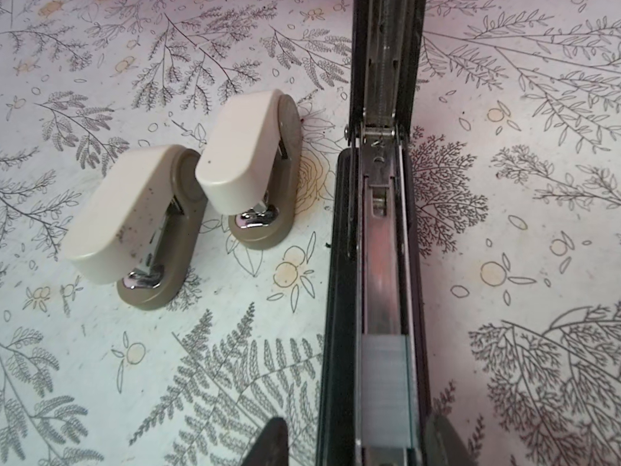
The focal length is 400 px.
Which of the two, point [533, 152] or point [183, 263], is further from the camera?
Point [183, 263]
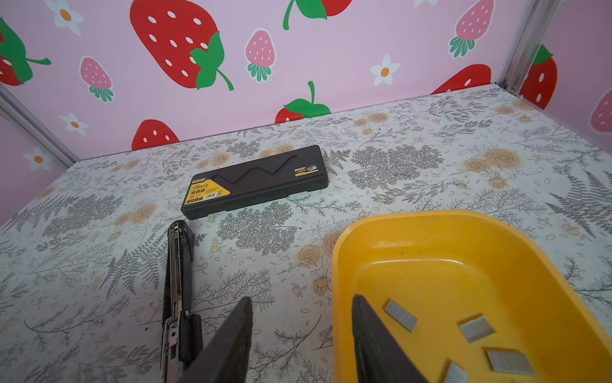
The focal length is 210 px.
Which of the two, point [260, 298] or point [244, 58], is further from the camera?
Point [244, 58]
